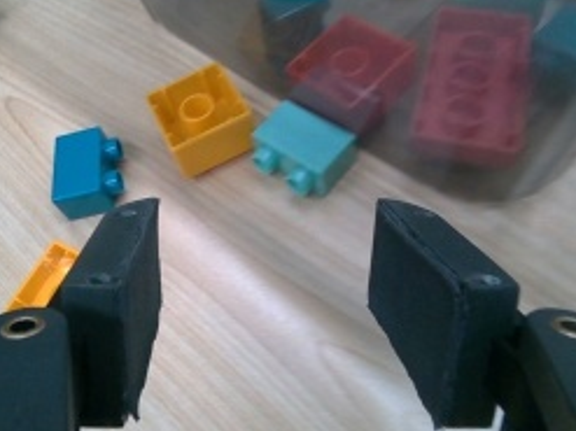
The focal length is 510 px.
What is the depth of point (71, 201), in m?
0.188
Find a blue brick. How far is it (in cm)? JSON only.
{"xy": [87, 180], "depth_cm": 18.8}
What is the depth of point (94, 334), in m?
0.074
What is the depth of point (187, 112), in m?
0.190
